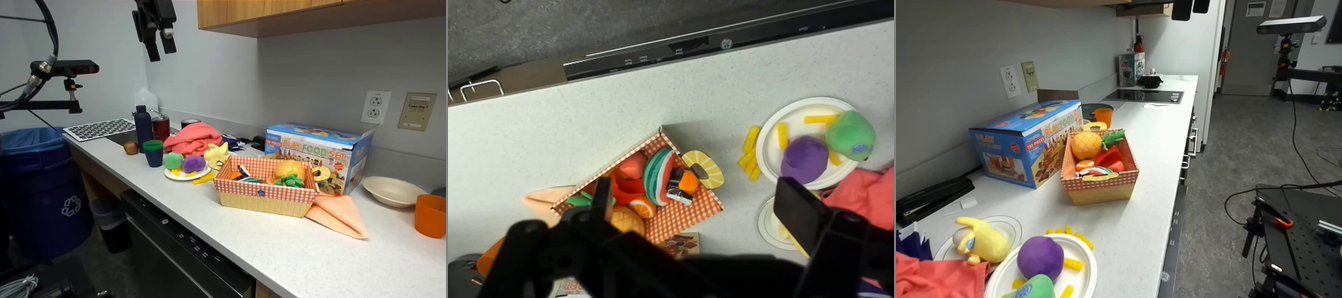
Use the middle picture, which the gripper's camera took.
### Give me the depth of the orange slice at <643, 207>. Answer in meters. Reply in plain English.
The distance from the camera to the orange slice at <643, 207> is 0.61m.

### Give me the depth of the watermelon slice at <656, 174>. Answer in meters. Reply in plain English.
The distance from the camera to the watermelon slice at <656, 174> is 0.55m.

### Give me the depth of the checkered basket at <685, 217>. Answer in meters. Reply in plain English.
The distance from the camera to the checkered basket at <685, 217> is 0.57m.

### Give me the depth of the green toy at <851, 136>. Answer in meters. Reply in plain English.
The distance from the camera to the green toy at <851, 136> is 0.46m.

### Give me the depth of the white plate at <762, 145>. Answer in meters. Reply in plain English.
The distance from the camera to the white plate at <762, 145> is 0.53m.

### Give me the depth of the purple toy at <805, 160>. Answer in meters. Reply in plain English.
The distance from the camera to the purple toy at <805, 160> is 0.49m.

